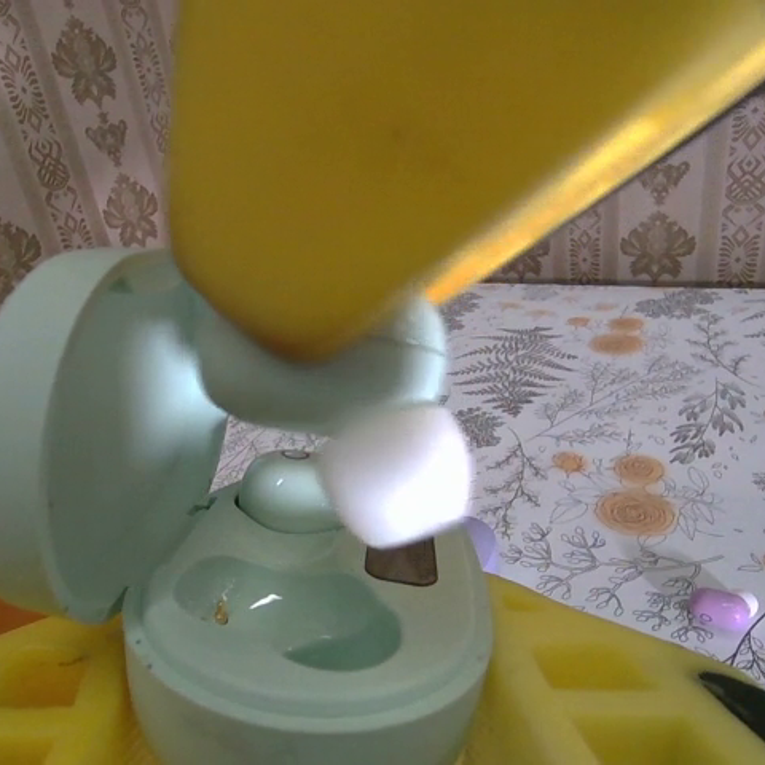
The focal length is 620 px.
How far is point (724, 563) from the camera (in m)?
0.295
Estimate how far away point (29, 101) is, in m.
0.516
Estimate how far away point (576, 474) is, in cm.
37.6
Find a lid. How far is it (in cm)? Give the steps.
Location: (91, 445)
Opposite edges: (53, 613), (130, 254)
Size in the image = sqrt((130 - 53)^2 + (613 - 254)^2) = 367 px
Actual size ≈ 3.4 cm
Depth = focal length * actual size / size in the image = 620 * 3.4 / 367 = 5.7 cm
